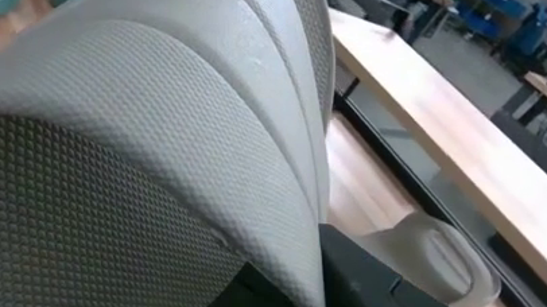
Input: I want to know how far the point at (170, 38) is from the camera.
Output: The point at (170, 38) sits about 8.1 centimeters away.
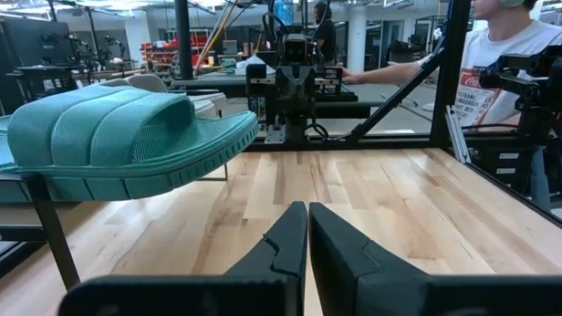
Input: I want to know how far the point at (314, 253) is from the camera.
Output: The point at (314, 253) sits about 8.9 centimeters away.
